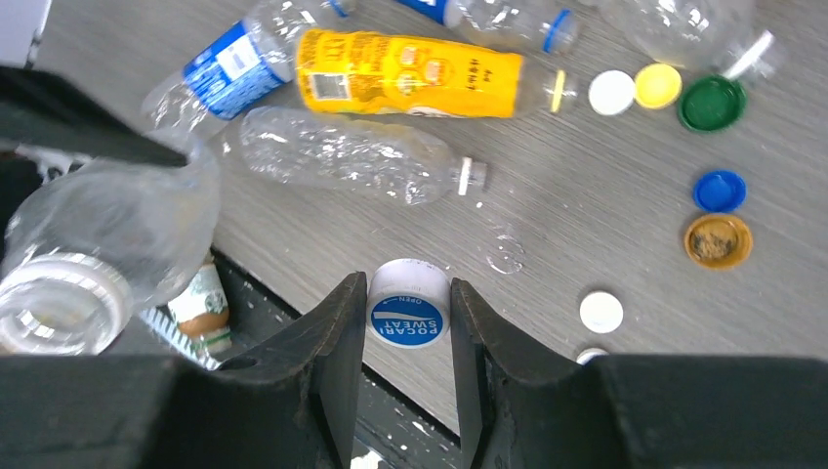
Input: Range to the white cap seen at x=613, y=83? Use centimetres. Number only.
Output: 31
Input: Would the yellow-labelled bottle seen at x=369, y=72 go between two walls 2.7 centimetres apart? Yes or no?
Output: no
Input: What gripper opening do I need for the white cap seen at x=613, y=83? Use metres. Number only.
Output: 0.03
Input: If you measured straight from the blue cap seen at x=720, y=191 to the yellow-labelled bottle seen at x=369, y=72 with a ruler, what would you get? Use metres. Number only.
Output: 0.27
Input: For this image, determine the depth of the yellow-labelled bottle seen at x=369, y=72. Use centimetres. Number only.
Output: 31
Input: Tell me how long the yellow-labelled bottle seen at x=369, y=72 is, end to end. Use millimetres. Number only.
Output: 211
